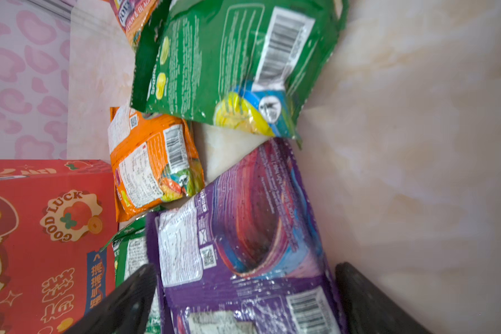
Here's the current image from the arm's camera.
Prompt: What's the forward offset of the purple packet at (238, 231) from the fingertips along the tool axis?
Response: Still 0.017 m.

